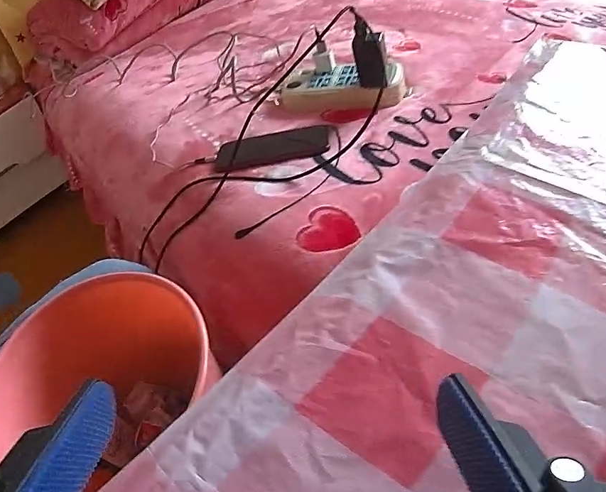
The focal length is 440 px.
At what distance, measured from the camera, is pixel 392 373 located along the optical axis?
0.551ft

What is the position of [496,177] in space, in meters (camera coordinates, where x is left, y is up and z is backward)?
(-0.116, 0.042, -0.241)

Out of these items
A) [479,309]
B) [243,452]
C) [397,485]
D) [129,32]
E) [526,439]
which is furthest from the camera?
[129,32]

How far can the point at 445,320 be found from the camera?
18.0 cm

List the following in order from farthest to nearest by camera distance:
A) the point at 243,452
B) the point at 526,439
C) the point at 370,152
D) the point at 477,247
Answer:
1. the point at 370,152
2. the point at 477,247
3. the point at 243,452
4. the point at 526,439

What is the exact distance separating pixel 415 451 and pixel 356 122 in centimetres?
45.1

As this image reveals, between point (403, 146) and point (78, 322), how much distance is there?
374 mm

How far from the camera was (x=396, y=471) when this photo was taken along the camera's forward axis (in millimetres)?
138

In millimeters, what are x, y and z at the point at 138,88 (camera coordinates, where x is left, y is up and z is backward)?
(348, 343, -854)

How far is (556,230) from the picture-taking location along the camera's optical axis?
0.661 feet

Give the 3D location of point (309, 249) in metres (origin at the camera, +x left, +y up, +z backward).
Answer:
(-0.005, -0.003, -0.354)

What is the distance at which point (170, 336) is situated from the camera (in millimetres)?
373

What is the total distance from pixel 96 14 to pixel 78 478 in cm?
148.2

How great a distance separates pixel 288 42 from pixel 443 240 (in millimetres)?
770

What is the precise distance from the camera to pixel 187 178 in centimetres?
51.9

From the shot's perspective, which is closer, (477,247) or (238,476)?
(238,476)

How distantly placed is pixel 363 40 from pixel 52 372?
1.682 feet

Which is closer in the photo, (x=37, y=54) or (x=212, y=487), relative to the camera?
(x=212, y=487)

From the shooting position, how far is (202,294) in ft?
1.40

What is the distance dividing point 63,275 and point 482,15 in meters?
1.33

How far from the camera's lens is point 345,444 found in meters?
0.15

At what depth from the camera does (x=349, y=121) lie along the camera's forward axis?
1.752ft

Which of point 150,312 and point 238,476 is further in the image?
point 150,312
